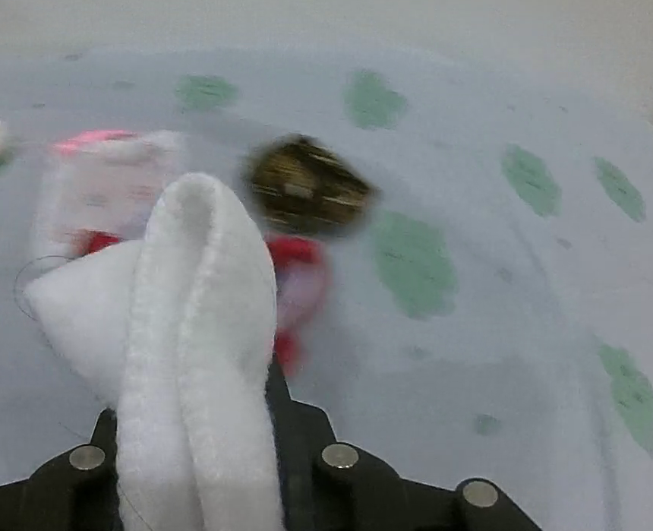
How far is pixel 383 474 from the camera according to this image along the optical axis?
78 millimetres

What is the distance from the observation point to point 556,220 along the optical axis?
0.909 feet

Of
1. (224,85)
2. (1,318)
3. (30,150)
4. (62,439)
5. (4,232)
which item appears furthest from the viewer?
(224,85)

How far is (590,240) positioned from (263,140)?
22.4 cm

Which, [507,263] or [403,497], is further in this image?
[507,263]

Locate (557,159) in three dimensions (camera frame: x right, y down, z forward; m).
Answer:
(0.180, -0.076, 0.321)

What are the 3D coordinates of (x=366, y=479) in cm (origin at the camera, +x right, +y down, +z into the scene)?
(0.9, 3.7, 7.6)

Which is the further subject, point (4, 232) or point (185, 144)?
point (185, 144)

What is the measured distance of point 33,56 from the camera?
0.344 m

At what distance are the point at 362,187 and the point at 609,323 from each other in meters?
0.161

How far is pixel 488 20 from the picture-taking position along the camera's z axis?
13.86 inches

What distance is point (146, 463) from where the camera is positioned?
0.230ft

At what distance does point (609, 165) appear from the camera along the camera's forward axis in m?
0.329

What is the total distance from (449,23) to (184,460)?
392 millimetres

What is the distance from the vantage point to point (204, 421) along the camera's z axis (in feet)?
0.247

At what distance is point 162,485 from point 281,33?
37.0 cm

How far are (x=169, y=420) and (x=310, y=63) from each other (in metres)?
0.337

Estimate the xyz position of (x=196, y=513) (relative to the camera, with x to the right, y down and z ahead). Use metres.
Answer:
(-0.019, 0.042, 0.068)

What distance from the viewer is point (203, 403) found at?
77 millimetres

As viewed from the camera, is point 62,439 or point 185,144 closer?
point 62,439

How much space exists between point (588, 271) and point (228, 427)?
0.818ft

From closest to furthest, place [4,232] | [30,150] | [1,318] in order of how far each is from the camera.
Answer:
[1,318] < [4,232] < [30,150]

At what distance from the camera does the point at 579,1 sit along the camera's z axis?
33.1cm
